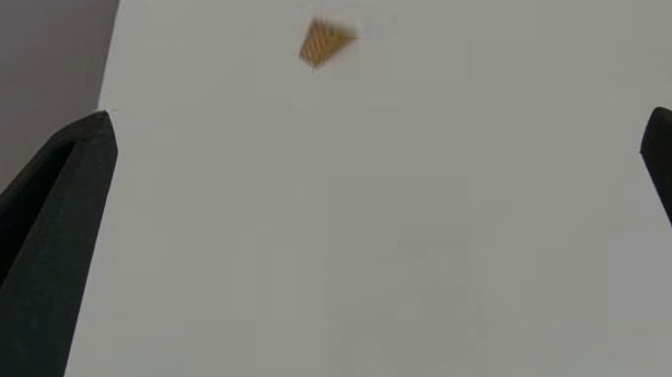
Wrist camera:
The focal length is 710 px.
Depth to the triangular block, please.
Depth: 23.2 inches.
